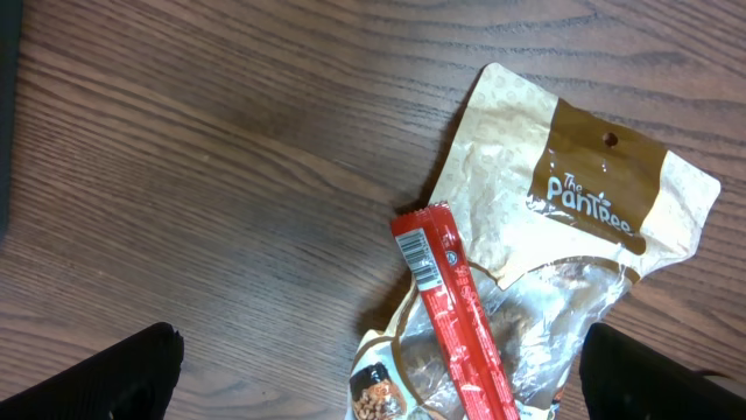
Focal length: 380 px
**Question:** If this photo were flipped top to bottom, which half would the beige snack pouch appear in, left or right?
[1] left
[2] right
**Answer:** 2

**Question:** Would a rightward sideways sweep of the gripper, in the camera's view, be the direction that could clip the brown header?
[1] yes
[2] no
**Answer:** 1

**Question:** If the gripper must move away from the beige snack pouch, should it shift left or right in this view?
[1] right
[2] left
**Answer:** 2

